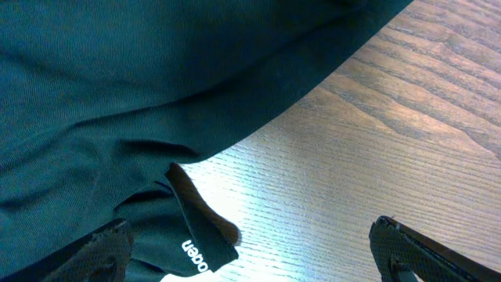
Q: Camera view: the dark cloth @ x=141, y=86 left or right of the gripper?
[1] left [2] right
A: 1
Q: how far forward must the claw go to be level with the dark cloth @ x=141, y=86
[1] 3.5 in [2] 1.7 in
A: 1
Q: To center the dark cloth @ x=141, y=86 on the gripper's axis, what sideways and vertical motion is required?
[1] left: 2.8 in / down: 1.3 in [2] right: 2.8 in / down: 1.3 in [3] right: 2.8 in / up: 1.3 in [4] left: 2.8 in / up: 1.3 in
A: 4
